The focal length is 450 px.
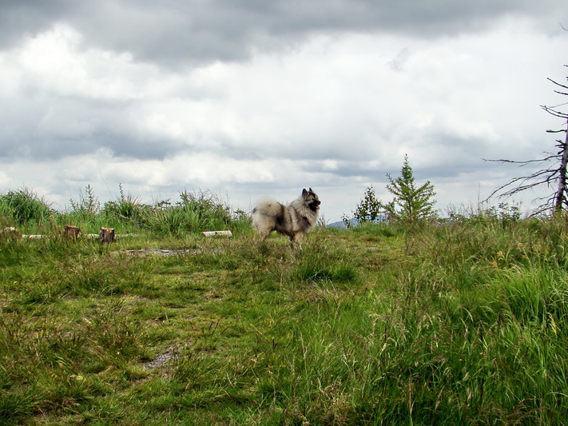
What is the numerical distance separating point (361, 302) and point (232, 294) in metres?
1.63

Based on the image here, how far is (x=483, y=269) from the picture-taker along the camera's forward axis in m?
5.27

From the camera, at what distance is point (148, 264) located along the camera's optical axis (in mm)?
6750

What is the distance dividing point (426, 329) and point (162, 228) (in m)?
9.27

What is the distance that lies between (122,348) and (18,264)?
3.93m

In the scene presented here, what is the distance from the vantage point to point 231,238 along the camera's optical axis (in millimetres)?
8776

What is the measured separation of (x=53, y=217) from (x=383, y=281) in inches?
236

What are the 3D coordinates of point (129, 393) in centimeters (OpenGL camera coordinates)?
(-106, -124, -306)

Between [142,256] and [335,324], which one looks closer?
[335,324]

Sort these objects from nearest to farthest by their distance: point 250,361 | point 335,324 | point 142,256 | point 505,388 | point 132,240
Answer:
point 505,388
point 250,361
point 335,324
point 142,256
point 132,240

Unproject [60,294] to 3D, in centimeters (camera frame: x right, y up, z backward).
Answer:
(-265, -97, -527)

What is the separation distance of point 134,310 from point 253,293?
4.62 ft

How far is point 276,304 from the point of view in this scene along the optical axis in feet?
16.4

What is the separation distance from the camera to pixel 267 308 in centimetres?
483

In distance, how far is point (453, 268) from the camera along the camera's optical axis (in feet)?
17.1

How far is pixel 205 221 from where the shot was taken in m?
12.1

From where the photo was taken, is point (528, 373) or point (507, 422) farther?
point (528, 373)

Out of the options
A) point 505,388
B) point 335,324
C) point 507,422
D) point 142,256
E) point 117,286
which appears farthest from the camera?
point 142,256

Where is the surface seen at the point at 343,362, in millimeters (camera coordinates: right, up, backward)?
(393, -982, -2949)

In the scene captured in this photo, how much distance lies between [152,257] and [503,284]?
5.29 meters

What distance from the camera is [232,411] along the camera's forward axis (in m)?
2.83

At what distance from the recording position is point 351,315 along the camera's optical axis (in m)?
4.26
